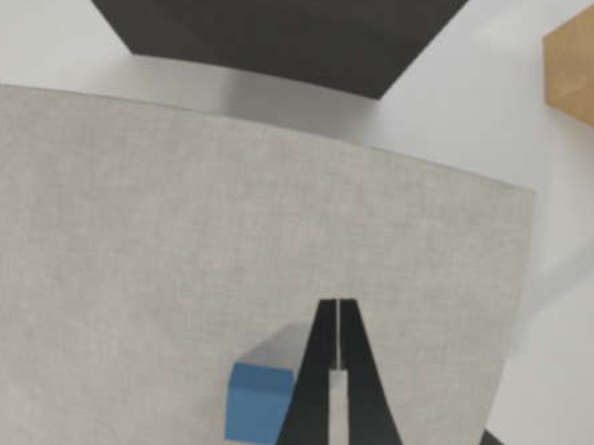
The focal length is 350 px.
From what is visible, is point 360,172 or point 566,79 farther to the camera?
point 566,79

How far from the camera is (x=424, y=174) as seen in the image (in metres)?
0.232

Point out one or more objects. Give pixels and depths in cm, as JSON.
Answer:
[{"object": "cube", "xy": [257, 403], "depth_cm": 18.5}]

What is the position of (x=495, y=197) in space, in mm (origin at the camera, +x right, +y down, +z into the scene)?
(150, -18, 235)

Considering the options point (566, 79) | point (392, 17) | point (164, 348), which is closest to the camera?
point (164, 348)

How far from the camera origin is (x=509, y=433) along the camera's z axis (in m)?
0.963

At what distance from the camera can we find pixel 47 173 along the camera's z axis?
21.6 cm

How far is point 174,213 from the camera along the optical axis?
222 millimetres

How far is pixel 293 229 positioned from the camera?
22.6 cm

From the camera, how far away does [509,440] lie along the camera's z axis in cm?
96.3

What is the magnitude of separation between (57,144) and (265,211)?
0.167 m

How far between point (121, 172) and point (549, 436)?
1.641 metres

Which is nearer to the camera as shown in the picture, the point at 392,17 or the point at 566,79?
the point at 392,17

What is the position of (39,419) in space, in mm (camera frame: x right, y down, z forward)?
(-228, 169, 214)

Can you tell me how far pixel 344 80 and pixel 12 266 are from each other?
827 mm

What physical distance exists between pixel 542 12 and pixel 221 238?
152.9 cm

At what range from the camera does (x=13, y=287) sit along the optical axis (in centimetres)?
21.4

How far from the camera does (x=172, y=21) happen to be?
679 mm
